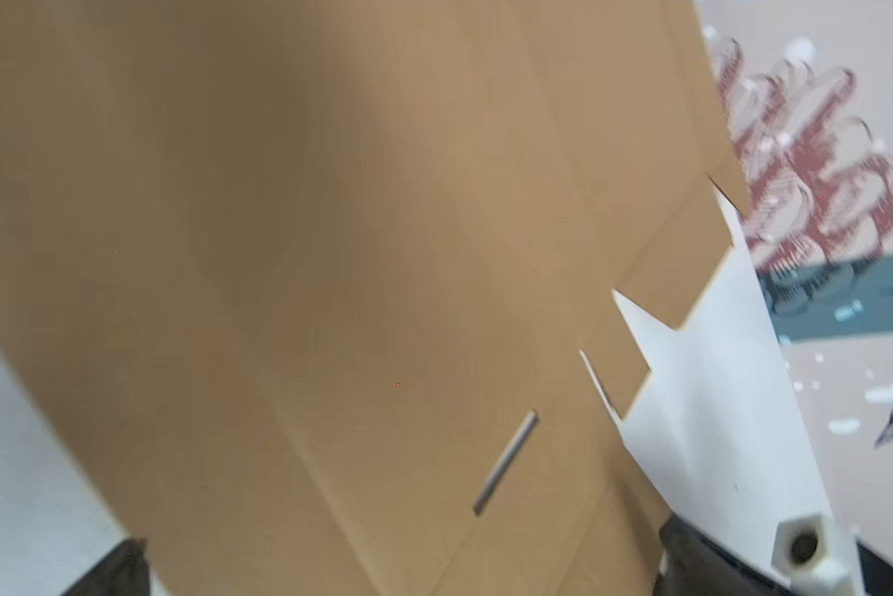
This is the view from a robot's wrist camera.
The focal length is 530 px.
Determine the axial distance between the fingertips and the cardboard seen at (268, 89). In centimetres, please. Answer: 12.4cm
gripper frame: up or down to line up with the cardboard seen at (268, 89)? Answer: up
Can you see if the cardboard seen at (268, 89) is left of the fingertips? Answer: yes
